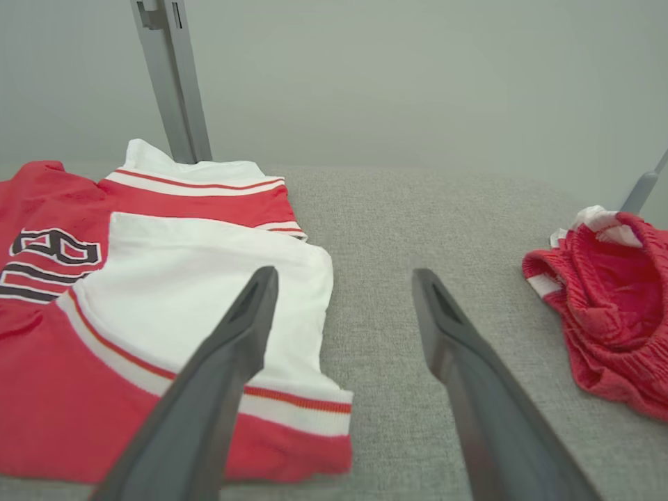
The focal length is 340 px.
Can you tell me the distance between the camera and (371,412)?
16.5 cm

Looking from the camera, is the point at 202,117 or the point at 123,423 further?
the point at 202,117

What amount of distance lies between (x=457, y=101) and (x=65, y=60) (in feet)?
2.242

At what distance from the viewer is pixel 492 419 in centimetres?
6.3

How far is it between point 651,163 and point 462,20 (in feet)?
1.800

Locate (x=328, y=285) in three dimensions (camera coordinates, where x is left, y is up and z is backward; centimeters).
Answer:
(0.3, -2.2, -21.3)

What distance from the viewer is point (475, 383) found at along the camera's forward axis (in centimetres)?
6.9

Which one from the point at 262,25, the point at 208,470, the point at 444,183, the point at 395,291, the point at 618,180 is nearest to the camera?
the point at 208,470

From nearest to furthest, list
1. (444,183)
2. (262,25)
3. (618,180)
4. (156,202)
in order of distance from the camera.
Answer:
(156,202) < (444,183) < (262,25) < (618,180)

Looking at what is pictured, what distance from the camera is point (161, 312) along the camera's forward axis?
0.172m

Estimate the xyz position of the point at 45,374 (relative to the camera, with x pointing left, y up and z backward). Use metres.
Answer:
(0.132, -0.057, -0.151)

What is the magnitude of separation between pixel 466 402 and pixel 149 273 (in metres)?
0.174

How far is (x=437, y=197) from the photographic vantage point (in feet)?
1.104

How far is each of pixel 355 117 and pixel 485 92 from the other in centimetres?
24.1

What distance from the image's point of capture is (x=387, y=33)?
55.8 centimetres

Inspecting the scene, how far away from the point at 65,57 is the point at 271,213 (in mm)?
564

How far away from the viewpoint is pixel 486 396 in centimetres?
6.6

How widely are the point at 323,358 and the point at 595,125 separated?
77.8 centimetres

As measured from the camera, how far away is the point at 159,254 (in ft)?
0.644

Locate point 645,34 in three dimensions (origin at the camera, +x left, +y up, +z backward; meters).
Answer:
(-0.545, 0.379, -0.570)

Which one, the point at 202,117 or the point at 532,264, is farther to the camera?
the point at 202,117

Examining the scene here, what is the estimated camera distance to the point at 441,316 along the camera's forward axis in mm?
85

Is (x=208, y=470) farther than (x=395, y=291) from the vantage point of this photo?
No
